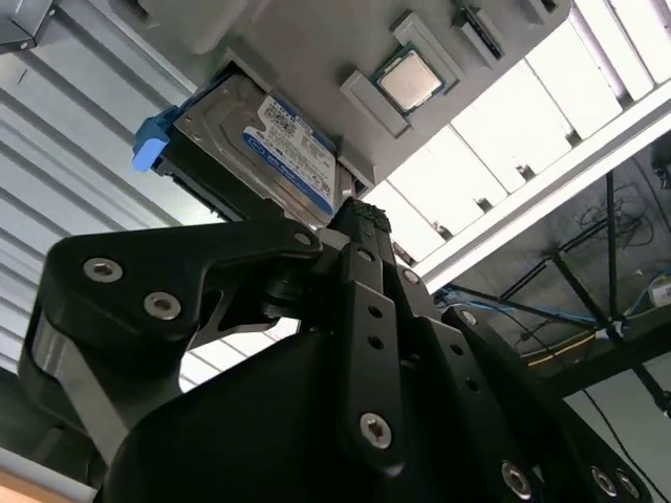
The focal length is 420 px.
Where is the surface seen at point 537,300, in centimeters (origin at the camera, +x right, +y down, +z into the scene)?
(70.3, 17.5, 142.9)

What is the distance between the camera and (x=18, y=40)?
0.260 metres

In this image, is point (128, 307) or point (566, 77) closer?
point (128, 307)

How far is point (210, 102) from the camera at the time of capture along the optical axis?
191mm

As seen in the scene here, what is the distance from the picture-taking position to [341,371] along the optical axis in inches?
2.86

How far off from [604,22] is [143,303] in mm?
329

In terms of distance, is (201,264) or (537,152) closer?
(201,264)

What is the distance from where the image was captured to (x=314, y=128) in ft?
0.957

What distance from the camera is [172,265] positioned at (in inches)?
3.21

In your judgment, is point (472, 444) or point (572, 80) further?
point (572, 80)

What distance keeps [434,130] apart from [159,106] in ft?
0.663

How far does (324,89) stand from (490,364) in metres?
0.233

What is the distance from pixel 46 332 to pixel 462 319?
0.096 m

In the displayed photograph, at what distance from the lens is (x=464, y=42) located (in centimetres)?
26.6

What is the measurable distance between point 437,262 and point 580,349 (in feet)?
4.753

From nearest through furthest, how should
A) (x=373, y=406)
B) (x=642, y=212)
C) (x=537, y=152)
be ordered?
(x=373, y=406)
(x=537, y=152)
(x=642, y=212)

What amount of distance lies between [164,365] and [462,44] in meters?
0.273

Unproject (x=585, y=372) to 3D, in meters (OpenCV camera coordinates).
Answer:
(0.874, 0.427, 1.428)

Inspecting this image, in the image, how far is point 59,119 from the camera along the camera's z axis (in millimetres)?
312

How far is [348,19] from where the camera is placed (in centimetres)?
26.3

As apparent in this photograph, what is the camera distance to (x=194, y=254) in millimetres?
87

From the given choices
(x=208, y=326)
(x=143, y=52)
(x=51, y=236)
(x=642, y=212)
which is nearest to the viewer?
(x=208, y=326)

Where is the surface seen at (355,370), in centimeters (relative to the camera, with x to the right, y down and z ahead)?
(0.4, 2.1, 7.3)
